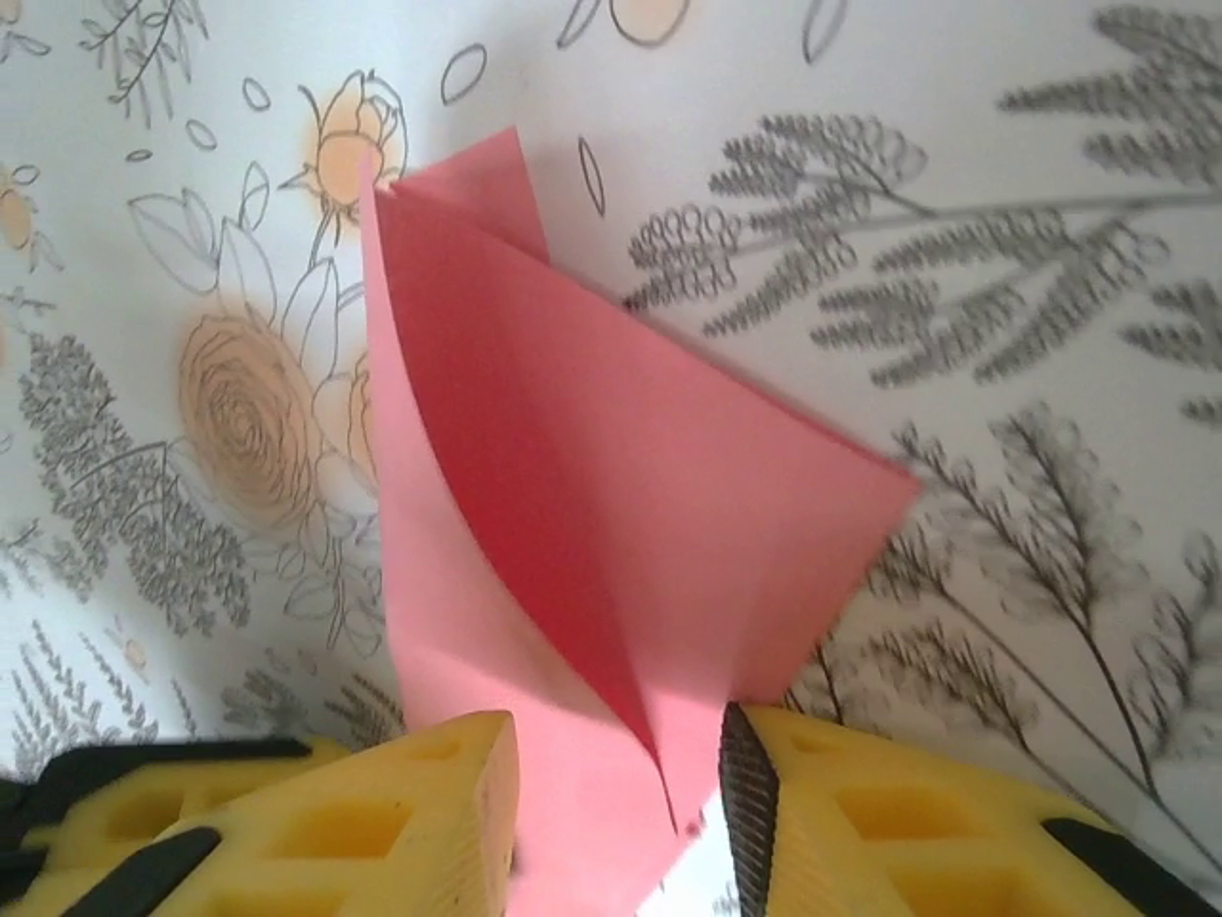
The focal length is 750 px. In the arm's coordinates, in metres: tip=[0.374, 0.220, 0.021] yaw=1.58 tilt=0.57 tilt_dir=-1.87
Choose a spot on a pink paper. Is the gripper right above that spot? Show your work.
Pink paper: at (625, 543)
Spot straight below the gripper: (651, 714)
Gap right in the image ~ -0.003 m
Gap up in the image ~ 0.024 m
Image right, in the arm's axes = (cos(yaw), sin(yaw)) = (cos(1.58), sin(1.58)) = (-0.009, 1.000)
Image up, in the arm's axes = (-sin(yaw), cos(yaw)) = (-1.000, -0.009)
Move = gap right * image right + gap up * image up = -0.003 * (-0.009, 1.000) + 0.024 * (-1.000, -0.009) = (-0.024, -0.003) m
Target = tip + move = (0.374, 0.220) + (-0.024, -0.003) = (0.350, 0.217) m
Length of the move = sqrt((-0.024)**2 + (-0.003)**2) = 0.024 m
Lined up (within 0.02 m)? 0.024 >= 0.02, so no
